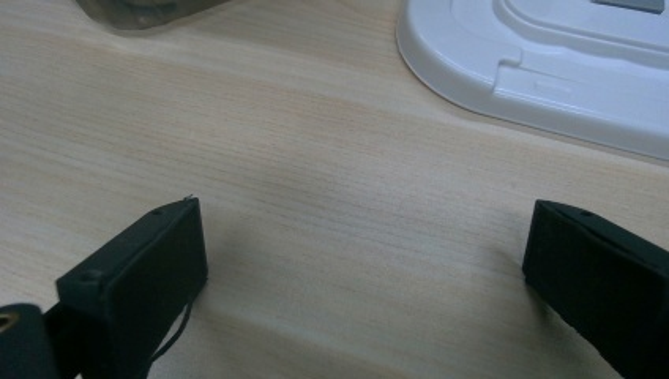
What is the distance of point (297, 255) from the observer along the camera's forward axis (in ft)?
0.327

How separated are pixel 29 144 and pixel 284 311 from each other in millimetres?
107

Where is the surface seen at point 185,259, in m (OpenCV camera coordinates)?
(-0.032, 0.015, 0.074)

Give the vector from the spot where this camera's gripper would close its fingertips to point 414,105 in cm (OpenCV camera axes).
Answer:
(2.1, -3.7, 1.4)

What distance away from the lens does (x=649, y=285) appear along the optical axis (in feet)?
0.181

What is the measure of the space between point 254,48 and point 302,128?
0.151ft

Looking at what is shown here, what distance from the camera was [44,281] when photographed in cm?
9.6

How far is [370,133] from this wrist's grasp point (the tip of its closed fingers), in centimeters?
2.7

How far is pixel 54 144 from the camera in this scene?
0.118 metres

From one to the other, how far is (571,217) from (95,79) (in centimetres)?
16.2

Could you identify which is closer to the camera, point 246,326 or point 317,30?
point 246,326

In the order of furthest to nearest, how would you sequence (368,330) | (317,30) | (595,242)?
1. (317,30)
2. (368,330)
3. (595,242)

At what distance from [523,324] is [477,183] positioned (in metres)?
0.043

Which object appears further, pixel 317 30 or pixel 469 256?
pixel 317 30

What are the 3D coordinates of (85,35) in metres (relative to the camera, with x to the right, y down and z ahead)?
(-0.104, -0.065, 0.143)

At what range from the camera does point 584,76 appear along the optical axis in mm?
121

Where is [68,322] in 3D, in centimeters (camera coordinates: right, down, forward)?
(-4.2, 2.1, 5.3)

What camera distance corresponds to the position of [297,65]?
0.444 ft

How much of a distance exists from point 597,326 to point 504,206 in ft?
0.154

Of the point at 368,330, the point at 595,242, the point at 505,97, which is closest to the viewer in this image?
the point at 595,242

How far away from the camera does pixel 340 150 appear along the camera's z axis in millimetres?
117

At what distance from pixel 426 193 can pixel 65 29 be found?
0.164 metres

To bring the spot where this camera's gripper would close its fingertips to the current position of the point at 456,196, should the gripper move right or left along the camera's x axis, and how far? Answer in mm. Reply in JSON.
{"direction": "right", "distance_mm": 30}

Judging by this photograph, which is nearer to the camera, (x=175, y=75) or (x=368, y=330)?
(x=368, y=330)

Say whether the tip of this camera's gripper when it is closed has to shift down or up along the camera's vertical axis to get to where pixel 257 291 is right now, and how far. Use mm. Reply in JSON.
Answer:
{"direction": "down", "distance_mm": 22}

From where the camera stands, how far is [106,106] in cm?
12.6

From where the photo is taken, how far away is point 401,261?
0.324ft
